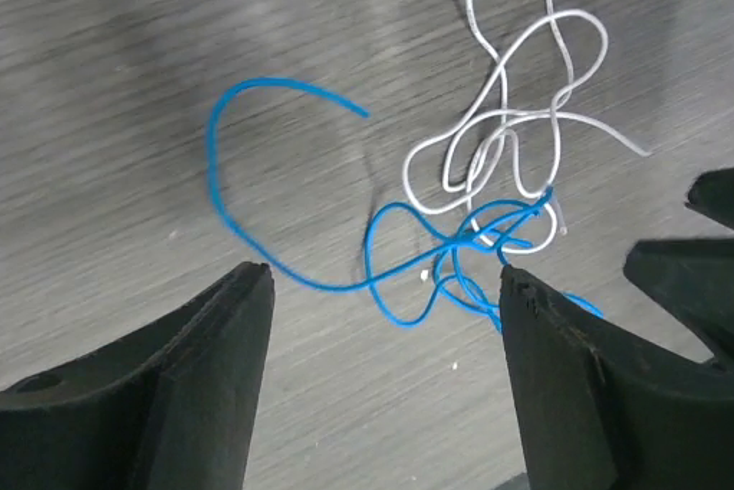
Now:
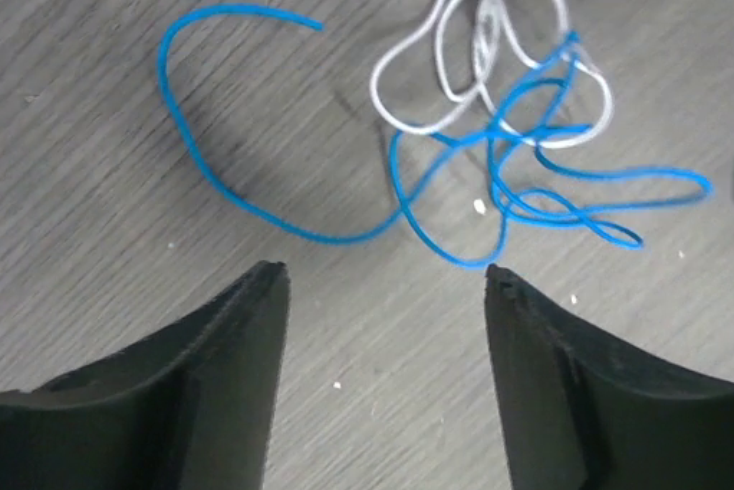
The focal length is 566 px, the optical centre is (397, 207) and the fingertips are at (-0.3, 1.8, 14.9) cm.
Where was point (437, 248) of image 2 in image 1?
[378, 300]
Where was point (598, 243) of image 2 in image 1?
[490, 327]
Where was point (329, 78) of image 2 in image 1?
[366, 141]
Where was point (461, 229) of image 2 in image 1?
[404, 289]
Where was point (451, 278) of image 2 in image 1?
[378, 325]
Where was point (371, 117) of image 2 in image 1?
[381, 182]
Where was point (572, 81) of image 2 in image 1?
[535, 208]
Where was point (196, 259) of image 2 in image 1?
[187, 255]
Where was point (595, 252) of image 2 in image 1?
[486, 332]
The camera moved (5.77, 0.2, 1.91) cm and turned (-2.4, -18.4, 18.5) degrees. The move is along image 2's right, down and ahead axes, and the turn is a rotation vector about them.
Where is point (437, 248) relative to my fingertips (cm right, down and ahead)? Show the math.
Same point in image 1: (378, 300)
Lens distortion: small
Without the rotation = (378, 300) rotated by (2.4, 18.4, -18.5) degrees = (589, 251)
Shift in x = 589 - 437 = 152 px
Pixels from centre = 589 - 397 = 192 px
Depth = (focal length * move right - pixels from centre * move ahead) / shift = (566 * 5.77 - 192 * 1.91) / 152 = (3265.82 - 366.72) / 152 = 2899.1 / 152 = 19.1 cm
Right of the camera = (x - centre x) * depth / focal length = (437 - 397) * 19.1 / 566 = 1.3 cm
Down from the camera = (y - centre y) * depth / focal length = (248 - 207) * 19.1 / 566 = 1.4 cm
From the fingertips = (right, down, depth) - fingertips = (1.3, 1.4, 19.1) - (-0.3, 1.8, 14.9) = (1.6, -0.4, 4.2) cm
Between the fingers? no
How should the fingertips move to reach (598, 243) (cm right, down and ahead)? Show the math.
Same point in image 1: (490, 327)
Lens distortion: small
Without the rotation = (490, 327) rotated by (2.4, 18.4, -18.5) degrees = (725, 245)
Shift in x = 725 - 598 = 127 px
Pixels from centre = 725 - 397 = 328 px
Depth = (focal length * move right - pixels from centre * move ahead) / shift = (566 * 5.77 - 328 * 1.91) / 127 = (3265.82 - 626.48) / 127 = 2639.34 / 127 = 20.8 cm
Right of the camera = (x - centre x) * depth / focal length = (598 - 397) * 20.8 / 566 = 7.4 cm
Down from the camera = (y - centre y) * depth / focal length = (243 - 207) * 20.8 / 566 = 1.3 cm
From the fingertips = (right, down, depth) - fingertips = (7.4, 1.3, 20.8) - (-0.3, 1.8, 14.9) = (7.7, -0.5, 5.9) cm
Between the fingers? no
